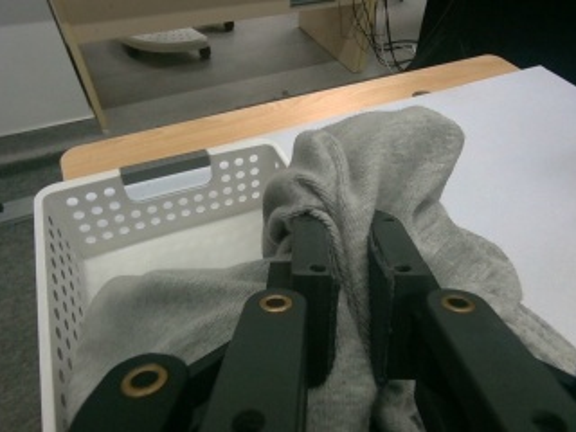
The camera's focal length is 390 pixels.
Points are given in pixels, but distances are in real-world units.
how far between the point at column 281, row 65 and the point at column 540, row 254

1.80 m

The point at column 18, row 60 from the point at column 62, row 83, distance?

0.14 m

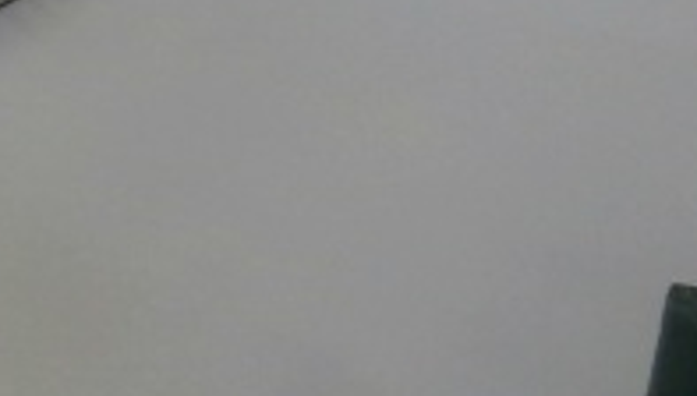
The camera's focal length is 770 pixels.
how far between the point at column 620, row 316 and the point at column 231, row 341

0.11 m

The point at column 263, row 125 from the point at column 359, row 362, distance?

0.12 m

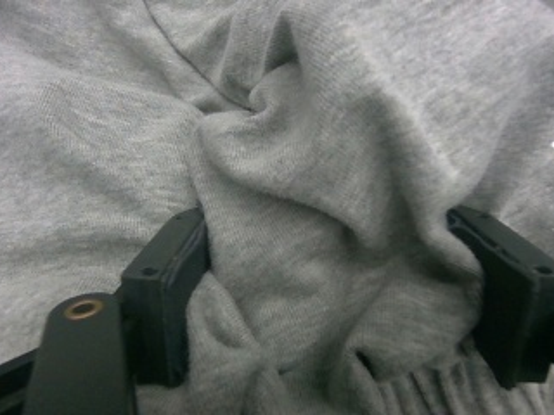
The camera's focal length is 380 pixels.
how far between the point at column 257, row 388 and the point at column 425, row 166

0.06 m

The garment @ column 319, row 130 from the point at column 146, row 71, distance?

0.09 m

